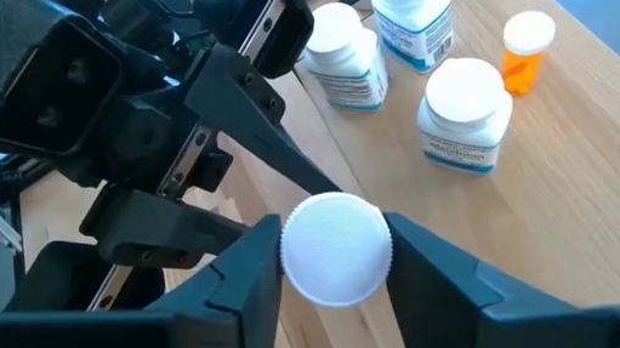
Input: At what distance from the camera does point [284, 13] appear?
Output: Looks like 18.0 centimeters.
Input: At what distance from the camera does point [579, 210] appear?
Output: Looks like 24.9 centimeters.
Input: At what distance from the camera does the white cap at [529, 29] appear?
Output: Looks like 23.0 centimeters.
Input: At what distance from the camera does point [362, 272] appear?
Output: Looks like 9.2 centimeters.
Input: At what distance from the camera does point [322, 199] appear?
Output: Looks like 9.4 centimeters.
Input: At what distance from the camera does point [125, 155] appear?
Output: Looks like 15.1 centimeters.
Input: What's the depth of point [208, 229] in this frame?
Output: It's about 17.0 centimeters away.
